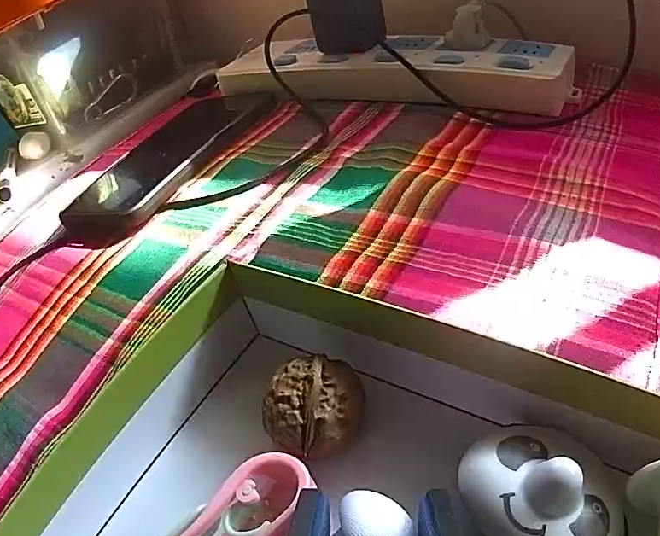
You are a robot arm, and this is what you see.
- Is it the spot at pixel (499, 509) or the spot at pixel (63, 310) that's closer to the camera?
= spot at pixel (499, 509)
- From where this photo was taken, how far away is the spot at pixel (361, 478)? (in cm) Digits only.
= 13.6
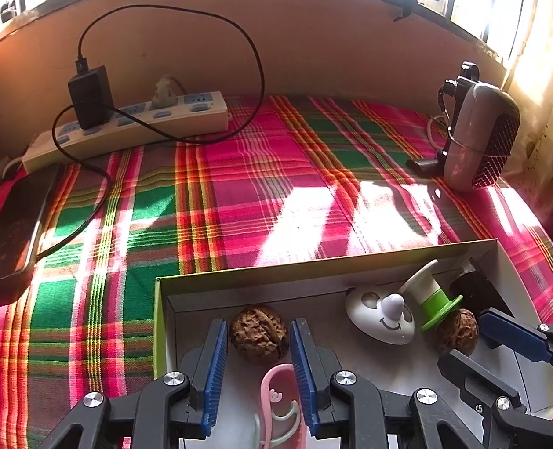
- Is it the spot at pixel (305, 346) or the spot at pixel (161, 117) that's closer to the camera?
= spot at pixel (305, 346)
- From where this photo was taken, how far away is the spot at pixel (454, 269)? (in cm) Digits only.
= 16.8
